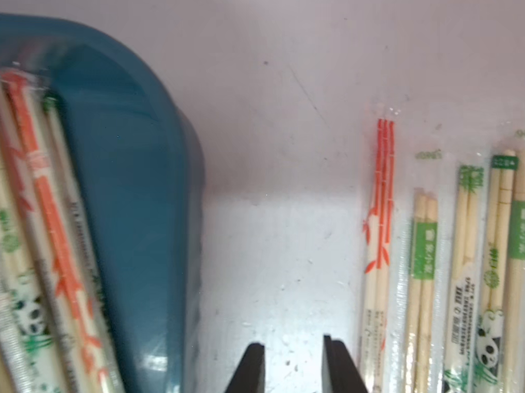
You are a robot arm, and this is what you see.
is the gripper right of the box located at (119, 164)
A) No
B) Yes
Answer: B
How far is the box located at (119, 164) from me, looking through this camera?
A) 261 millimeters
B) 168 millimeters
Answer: B
